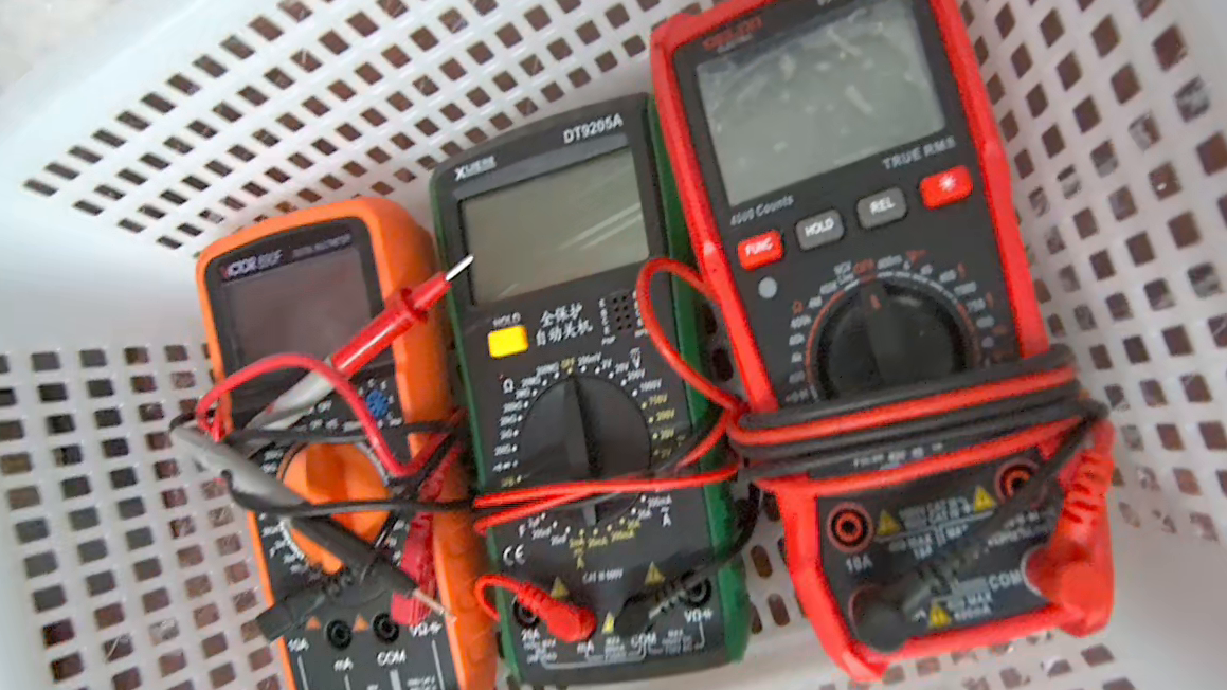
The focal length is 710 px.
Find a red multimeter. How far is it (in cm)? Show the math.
Pixel: (920, 427)
Opposite edges: (737, 368), (1026, 264)
Apparent size = √((1026 - 737)² + (368 - 264)²) = 307 px
True size ≈ 7.4 cm
Depth = focal length × true size / apparent size = 710 × 7.4 / 307 = 17.1 cm
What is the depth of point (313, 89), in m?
0.21
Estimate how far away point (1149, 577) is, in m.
0.19
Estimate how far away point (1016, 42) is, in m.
0.18
